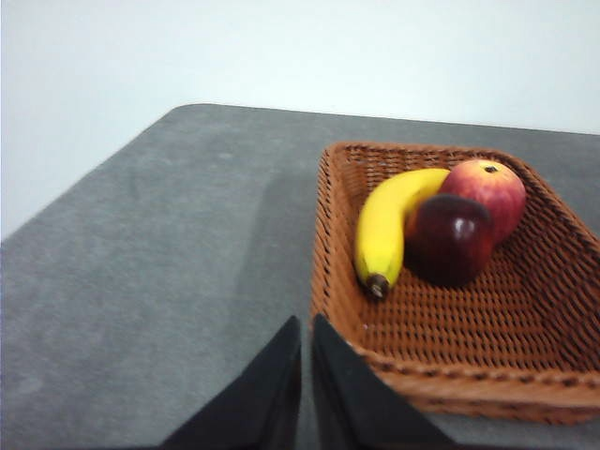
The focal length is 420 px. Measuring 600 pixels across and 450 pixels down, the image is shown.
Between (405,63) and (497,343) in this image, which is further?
(405,63)

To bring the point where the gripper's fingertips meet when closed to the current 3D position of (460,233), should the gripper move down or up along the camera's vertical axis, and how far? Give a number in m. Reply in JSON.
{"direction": "up", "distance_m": 0.024}

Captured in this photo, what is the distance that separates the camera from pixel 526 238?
350 millimetres

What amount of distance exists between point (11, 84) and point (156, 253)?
56.5cm

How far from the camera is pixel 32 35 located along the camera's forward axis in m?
0.67

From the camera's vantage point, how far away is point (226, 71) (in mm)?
701

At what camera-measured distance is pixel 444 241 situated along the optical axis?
0.990 feet

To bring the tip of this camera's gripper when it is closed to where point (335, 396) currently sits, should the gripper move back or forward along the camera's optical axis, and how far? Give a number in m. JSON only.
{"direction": "back", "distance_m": 0.040}

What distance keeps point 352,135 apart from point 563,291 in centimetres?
40.2

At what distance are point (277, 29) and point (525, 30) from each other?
369mm

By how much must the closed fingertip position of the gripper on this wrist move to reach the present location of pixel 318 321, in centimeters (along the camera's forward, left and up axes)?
(-0.6, -0.2, 0.3)

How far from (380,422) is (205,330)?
23.5 cm

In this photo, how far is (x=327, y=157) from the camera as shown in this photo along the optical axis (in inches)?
15.49

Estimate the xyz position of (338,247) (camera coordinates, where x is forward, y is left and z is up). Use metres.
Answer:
(0.293, -0.022, -0.015)

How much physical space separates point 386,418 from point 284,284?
0.862 feet

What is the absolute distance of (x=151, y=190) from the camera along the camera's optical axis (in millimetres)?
454

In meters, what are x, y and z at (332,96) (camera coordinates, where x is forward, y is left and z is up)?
(0.710, -0.042, 0.216)

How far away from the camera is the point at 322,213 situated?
1.021 ft

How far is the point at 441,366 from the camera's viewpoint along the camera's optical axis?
19.4 cm

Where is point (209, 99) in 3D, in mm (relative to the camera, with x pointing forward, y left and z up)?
(728, 167, 214)

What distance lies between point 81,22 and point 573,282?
2.433ft

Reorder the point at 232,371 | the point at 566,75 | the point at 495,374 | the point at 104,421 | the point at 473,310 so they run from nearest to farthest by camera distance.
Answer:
1. the point at 495,374
2. the point at 104,421
3. the point at 232,371
4. the point at 473,310
5. the point at 566,75

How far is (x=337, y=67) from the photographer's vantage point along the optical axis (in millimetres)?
684

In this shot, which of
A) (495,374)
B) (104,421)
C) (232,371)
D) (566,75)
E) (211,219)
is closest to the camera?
(495,374)

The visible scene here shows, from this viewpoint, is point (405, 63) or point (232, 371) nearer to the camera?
point (232, 371)

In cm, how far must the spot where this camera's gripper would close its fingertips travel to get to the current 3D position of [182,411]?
15.3
